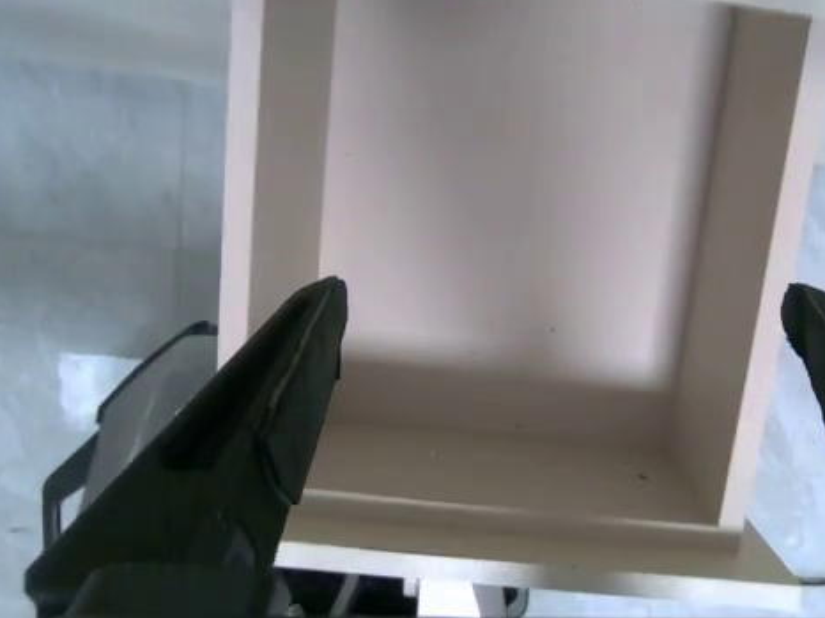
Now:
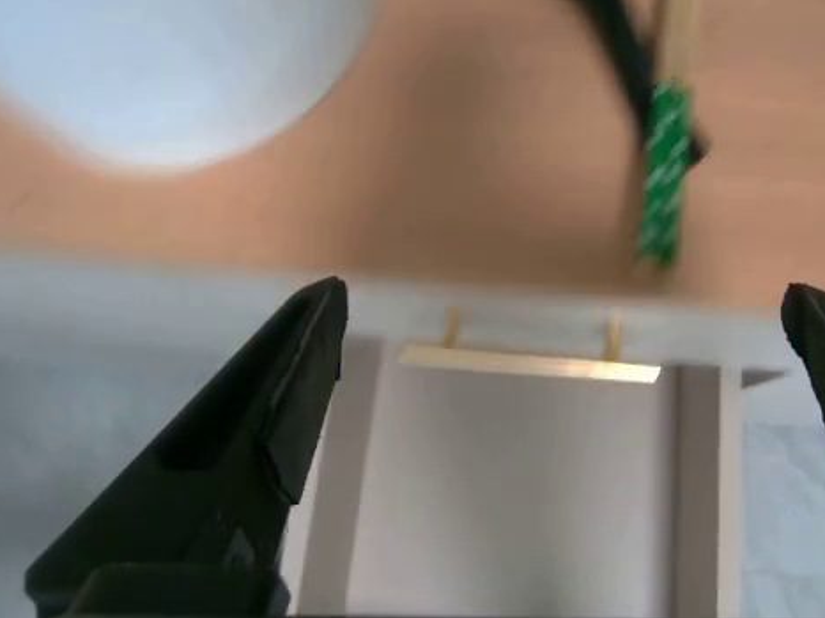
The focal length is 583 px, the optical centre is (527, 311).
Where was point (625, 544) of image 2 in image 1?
[630, 270]
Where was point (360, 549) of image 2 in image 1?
[318, 266]
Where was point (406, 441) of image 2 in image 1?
[367, 138]
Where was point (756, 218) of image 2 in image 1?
out of view
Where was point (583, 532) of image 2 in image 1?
[582, 255]
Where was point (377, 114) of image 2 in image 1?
out of view
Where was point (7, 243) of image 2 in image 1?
out of view
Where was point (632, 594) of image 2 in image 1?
[633, 323]
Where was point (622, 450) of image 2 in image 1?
[636, 161]
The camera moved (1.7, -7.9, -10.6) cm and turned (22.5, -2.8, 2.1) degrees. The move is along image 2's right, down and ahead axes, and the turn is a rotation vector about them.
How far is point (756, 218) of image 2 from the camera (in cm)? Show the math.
In image 1: out of view, so can't triangulate
Depth by eye ≈ 23.9 cm
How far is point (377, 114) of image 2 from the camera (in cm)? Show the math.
In image 1: out of view, so can't triangulate
Depth by eye ≈ 24.6 cm
